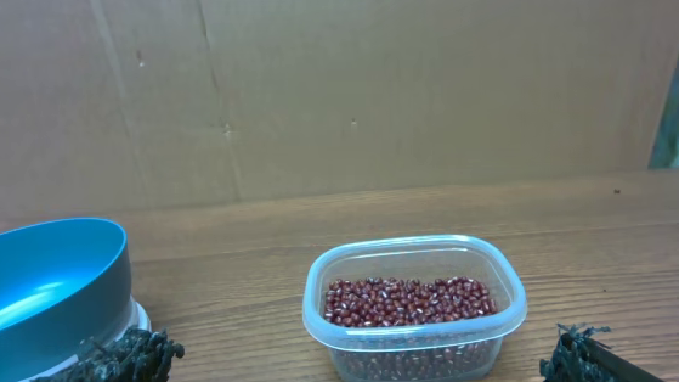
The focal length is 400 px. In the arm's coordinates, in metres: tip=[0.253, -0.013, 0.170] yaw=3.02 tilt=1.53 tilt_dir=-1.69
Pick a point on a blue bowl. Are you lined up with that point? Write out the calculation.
Blue bowl: at (54, 265)
Spot straight below the gripper: below the image
Error right in the image ~ -0.302 m
Error up in the image ~ 0.232 m
Image right, in the arm's axes = (cos(yaw), sin(yaw)) = (cos(3.02), sin(3.02)) = (-0.993, 0.121)
Image up, in the arm's axes = (-sin(yaw), cos(yaw)) = (-0.121, -0.993)
Move = error right * image right + error up * image up = -0.302 * (-0.993, 0.121) + 0.232 * (-0.121, -0.993) = (0.272, -0.267) m
Target = tip + move = (0.253, -0.013) + (0.272, -0.267) = (0.525, -0.280) m
Distance to move = sqrt(0.272**2 + (-0.267)**2) = 0.381 m
Lined up (within 0.02 m)? 0.381 >= 0.02, so no
